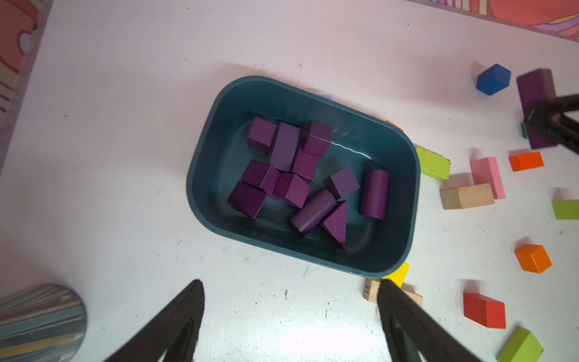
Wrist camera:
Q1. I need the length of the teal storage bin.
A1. 24.3 cm

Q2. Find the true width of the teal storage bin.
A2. 16.4 cm

